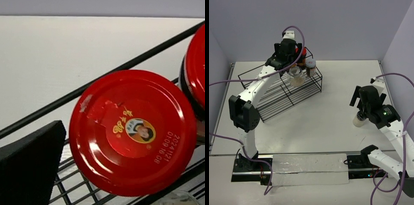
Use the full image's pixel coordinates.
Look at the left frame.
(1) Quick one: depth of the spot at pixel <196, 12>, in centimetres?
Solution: Roughly 42.5 centimetres.
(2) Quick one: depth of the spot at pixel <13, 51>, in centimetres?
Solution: Roughly 46.9 centimetres.
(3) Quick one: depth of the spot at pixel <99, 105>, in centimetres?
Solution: Roughly 14.4 centimetres.
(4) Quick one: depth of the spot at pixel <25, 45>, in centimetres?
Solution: Roughly 46.9 centimetres.
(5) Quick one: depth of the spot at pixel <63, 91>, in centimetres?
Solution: Roughly 44.1 centimetres.
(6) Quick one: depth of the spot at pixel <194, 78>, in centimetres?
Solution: Roughly 14.2 centimetres.
